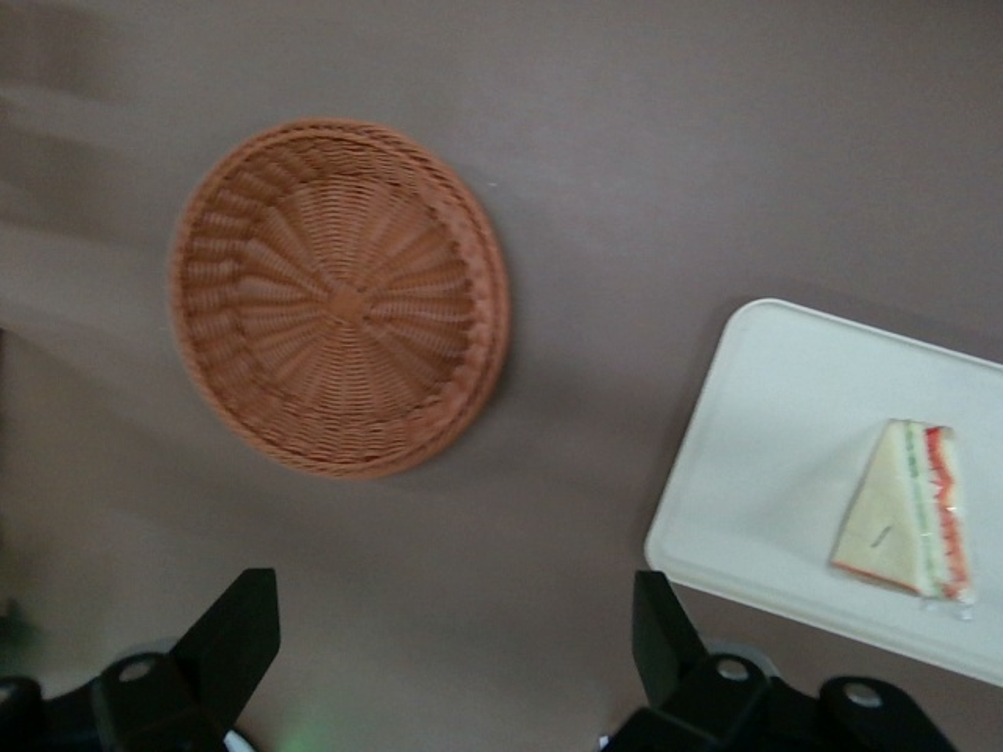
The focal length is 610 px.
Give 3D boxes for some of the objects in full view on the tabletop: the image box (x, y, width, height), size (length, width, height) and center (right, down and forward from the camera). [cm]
round wicker basket: [171, 119, 338, 359], [28.1, 28.1, 5.8], [-13.3, -6.0, 52.0] cm

